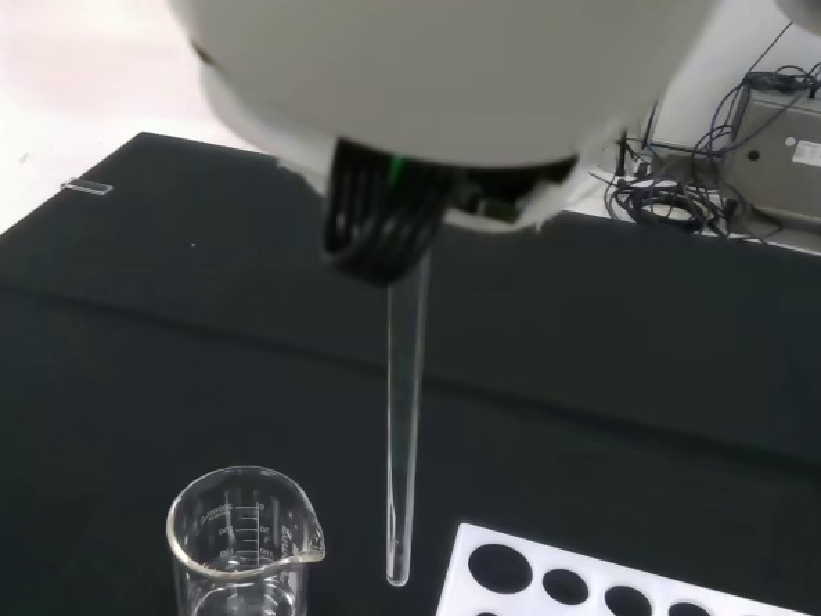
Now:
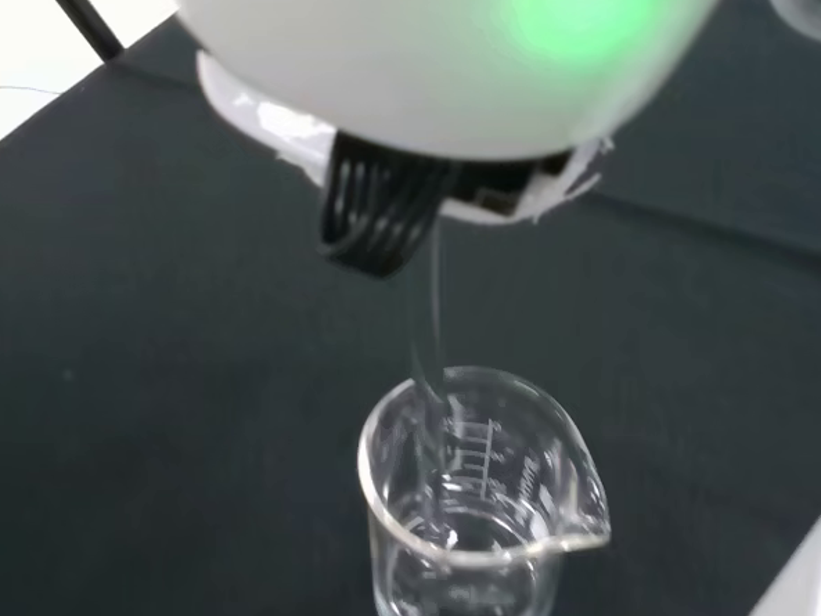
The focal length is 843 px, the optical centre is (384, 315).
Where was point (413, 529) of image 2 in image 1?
[211, 591]
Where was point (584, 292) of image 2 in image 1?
[334, 424]
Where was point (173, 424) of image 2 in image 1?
[23, 546]
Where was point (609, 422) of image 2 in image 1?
[351, 511]
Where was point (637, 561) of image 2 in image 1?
[368, 599]
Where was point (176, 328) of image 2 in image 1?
[20, 476]
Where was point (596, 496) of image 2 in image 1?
[319, 534]
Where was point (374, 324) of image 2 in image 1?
[180, 459]
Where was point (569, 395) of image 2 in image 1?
[324, 495]
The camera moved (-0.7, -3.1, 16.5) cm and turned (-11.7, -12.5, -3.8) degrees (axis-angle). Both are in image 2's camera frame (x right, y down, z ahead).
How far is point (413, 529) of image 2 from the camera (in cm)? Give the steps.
Match in image 1: (211, 591)
Lens distortion: small
Corrected for the turn = (211, 591) rotated by (11.7, 12.5, 3.8) degrees = (390, 400)
Parallax in y = 400 − 529 = -129 px
Pixels from centre = 400 − 315 = 85 px
Depth = (focal length × move down − pixels from centre × move ahead) / parallax = (843 × (-3.1) − 85 × 16.5) / (-129) = (-2613.3 − 1402.5) / (-129) = -4015.8 / (-129) = 31.1 cm
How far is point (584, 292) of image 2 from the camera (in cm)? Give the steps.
Match in image 1: (334, 424)
Lens distortion: small
Corrected for the turn = (334, 424) rotated by (11.7, 12.5, 3.8) degrees = (518, 253)
Parallax in x = 518 − 584 = -66 px
Pixels from centre = 518 − 384 = 134 px
Depth = (focal length × move right − pixels from centre × move ahead) / parallax = (843 × (-0.7) − 134 × 16.5) / (-66) = (-590.1 − 2211) / (-66) = -2801.1 / (-66) = 42.4 cm
